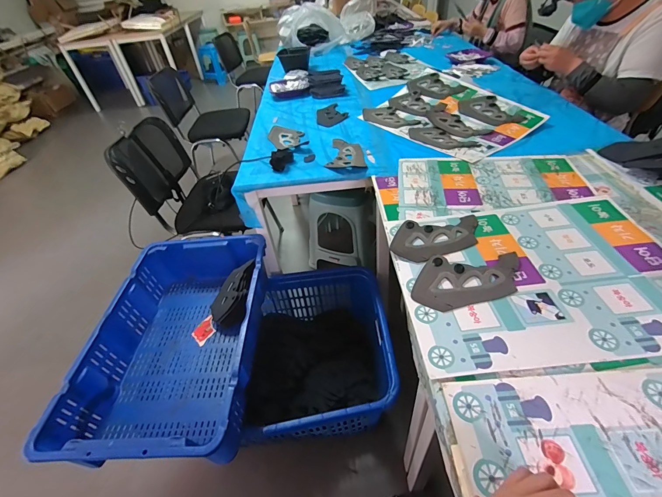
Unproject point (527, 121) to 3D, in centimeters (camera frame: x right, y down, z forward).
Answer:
(67.7, -43.7, 109.7)

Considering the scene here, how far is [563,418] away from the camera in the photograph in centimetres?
43.3

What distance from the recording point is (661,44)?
1.12m

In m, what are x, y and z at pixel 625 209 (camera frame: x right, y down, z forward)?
(0.692, -0.091, 0.751)

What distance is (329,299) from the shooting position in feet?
4.22

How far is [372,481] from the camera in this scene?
41.09 inches

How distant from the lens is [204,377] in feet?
3.03

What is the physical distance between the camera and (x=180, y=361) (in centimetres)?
97.2

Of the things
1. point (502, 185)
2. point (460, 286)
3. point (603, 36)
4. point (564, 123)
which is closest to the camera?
point (460, 286)

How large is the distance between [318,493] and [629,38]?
1917 millimetres

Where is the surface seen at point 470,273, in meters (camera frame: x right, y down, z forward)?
(0.275, 0.049, 0.630)

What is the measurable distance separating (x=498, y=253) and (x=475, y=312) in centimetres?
16.9

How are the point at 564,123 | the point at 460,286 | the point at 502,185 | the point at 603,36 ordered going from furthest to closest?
the point at 603,36 → the point at 564,123 → the point at 502,185 → the point at 460,286

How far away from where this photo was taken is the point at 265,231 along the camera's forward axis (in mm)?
1116

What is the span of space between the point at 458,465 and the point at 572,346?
10.66 inches

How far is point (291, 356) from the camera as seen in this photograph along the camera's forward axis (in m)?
1.15

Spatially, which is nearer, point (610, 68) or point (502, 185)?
point (502, 185)

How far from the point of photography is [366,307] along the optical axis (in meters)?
1.25

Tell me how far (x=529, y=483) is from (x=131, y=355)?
1.05 m

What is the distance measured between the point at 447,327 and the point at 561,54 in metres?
1.30

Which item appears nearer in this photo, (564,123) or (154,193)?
(564,123)

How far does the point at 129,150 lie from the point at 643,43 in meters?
2.04

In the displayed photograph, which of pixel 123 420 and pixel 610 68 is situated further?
pixel 610 68
